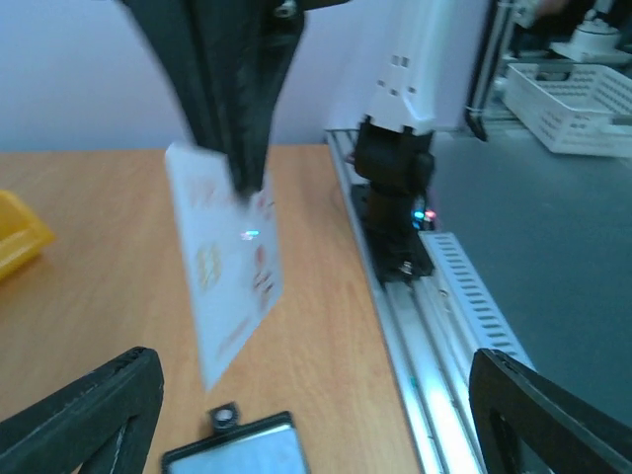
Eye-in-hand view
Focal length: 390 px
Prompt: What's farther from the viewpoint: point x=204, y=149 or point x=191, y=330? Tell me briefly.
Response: Between point x=191, y=330 and point x=204, y=149, the one that lies farther from the camera is point x=191, y=330.

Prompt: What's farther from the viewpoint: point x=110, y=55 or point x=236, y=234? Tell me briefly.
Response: Between point x=236, y=234 and point x=110, y=55, the one that lies farther from the camera is point x=110, y=55.

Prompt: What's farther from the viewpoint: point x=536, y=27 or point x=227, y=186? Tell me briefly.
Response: Between point x=227, y=186 and point x=536, y=27, the one that lies farther from the camera is point x=536, y=27.

